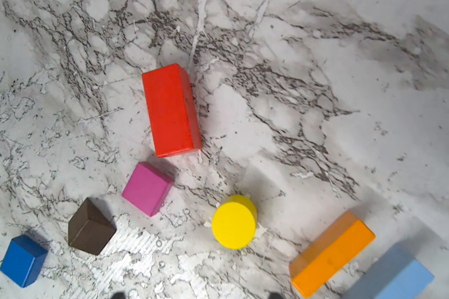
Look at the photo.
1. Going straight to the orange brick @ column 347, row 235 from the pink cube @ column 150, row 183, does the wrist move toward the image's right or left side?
Right.
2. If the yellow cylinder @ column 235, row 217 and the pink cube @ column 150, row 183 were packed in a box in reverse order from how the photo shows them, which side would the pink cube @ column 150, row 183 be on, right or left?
Right.
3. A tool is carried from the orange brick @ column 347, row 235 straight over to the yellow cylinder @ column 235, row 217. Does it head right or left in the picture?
Left.
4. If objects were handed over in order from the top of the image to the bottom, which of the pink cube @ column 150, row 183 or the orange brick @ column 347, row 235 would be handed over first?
The pink cube.
